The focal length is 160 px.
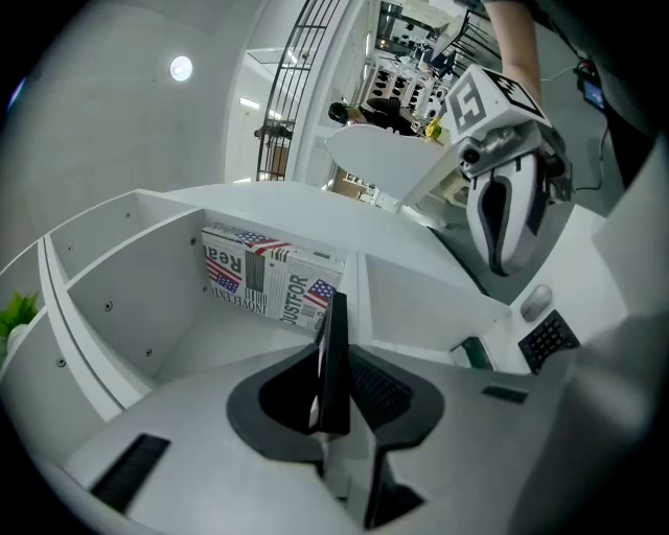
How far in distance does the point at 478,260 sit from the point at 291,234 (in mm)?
1719

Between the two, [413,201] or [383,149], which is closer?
[383,149]

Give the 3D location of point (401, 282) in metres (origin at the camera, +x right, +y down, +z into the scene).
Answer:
(0.137, 0.033, 0.304)

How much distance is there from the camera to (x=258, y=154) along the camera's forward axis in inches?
136.16

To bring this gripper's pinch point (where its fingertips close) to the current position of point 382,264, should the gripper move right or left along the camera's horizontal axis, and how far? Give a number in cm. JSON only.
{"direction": "right", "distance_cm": 8.2}

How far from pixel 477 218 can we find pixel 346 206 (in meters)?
1.533

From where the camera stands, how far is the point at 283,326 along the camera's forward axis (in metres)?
0.346

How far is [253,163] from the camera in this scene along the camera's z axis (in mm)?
3742

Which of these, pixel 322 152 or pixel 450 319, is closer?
pixel 450 319

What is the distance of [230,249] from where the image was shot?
239 millimetres

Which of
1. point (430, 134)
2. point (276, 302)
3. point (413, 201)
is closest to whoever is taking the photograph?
point (276, 302)

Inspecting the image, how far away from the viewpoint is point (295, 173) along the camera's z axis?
3.531m

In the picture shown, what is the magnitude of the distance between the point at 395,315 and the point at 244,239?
357 mm

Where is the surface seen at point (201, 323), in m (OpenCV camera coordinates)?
(-0.315, 0.135, 0.298)

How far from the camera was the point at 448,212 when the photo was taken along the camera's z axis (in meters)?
1.690

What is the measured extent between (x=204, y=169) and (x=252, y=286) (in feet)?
14.726

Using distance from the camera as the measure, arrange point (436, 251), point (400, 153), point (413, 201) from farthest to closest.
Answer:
point (413, 201), point (436, 251), point (400, 153)

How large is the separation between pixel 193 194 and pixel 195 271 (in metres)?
1.086

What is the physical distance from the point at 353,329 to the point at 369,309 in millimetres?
37

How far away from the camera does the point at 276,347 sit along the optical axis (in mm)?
318

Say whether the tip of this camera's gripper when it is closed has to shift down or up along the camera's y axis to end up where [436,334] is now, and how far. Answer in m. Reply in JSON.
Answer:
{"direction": "down", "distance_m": 0.146}

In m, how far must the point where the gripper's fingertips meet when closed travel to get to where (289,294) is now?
0.193

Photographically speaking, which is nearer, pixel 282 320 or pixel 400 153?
pixel 282 320

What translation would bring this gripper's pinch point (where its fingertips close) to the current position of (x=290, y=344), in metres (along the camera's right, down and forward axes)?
(-0.107, 0.123, 0.219)

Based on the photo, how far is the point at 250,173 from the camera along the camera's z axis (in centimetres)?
393.8

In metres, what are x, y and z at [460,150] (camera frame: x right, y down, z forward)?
(0.134, -0.123, 0.118)

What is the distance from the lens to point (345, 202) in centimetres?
170.3
